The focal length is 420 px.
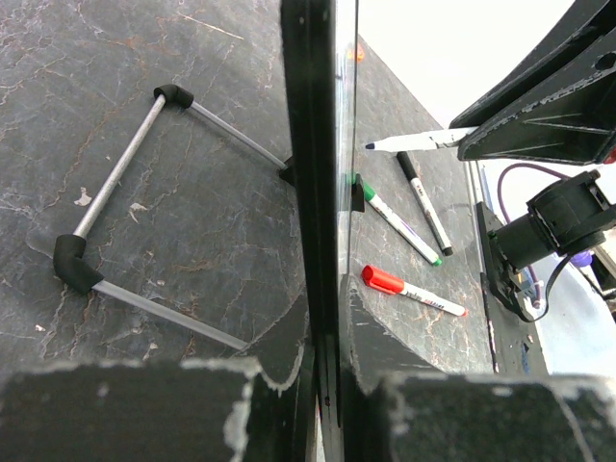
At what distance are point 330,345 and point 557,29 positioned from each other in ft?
0.721

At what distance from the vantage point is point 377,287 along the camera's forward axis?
321mm

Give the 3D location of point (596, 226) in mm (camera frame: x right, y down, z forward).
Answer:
(329, -5, 452)

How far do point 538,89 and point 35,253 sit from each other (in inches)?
9.63

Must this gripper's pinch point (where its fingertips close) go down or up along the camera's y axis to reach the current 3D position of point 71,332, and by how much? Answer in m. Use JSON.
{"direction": "down", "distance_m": 0.020}

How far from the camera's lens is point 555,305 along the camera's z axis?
63.3 cm

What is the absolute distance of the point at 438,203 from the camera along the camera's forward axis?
519mm

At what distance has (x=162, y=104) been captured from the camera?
0.264 meters

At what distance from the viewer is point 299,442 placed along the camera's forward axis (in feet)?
0.216

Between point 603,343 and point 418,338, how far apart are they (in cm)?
60.7

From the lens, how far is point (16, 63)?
21.3cm

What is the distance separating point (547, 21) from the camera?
63.8cm

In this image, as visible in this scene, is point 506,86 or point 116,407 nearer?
point 116,407

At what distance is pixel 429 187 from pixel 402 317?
0.818 feet

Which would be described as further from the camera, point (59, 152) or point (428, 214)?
point (428, 214)

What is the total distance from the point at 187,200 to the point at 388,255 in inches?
7.50

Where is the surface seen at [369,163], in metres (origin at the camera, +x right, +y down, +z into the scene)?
(0.065, -0.072, 0.438)

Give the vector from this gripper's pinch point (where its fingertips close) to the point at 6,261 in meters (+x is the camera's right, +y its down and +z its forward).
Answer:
(-0.121, -0.008, 0.014)

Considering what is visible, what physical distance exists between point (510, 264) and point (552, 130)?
354mm

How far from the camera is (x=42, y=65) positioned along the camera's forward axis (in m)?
0.222

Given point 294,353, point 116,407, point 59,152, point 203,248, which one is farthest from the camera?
point 203,248

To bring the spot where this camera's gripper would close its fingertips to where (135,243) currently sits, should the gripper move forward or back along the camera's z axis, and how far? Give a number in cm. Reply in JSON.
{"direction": "forward", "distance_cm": 5.5}

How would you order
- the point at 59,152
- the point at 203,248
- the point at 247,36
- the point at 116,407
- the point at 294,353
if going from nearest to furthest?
the point at 116,407
the point at 294,353
the point at 59,152
the point at 203,248
the point at 247,36

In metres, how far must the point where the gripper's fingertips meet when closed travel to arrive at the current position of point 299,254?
0.133

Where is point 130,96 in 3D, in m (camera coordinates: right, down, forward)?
(-0.104, -0.079, 0.252)

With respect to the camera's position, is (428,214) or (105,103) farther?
(428,214)

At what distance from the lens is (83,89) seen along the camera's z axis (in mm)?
232
